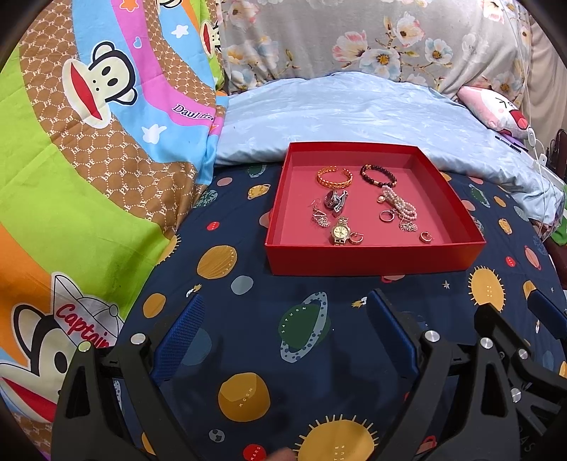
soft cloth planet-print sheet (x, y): (248, 319)
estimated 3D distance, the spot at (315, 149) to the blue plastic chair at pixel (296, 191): not found
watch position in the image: (341, 231)
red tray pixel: (372, 261)
